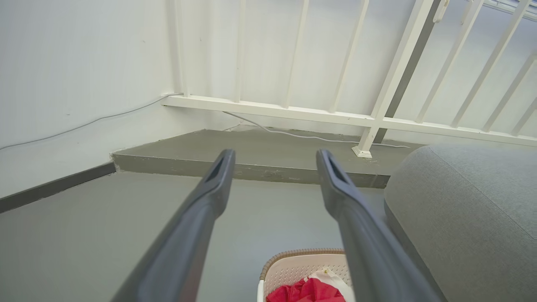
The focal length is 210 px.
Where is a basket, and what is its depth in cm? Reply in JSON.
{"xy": [293, 264], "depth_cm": 44.0}
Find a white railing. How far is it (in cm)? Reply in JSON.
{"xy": [374, 122], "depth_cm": 85.1}
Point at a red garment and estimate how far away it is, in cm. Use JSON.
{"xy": [310, 290], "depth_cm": 44.0}
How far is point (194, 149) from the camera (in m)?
0.804
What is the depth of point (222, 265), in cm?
51.6
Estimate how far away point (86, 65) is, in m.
0.546
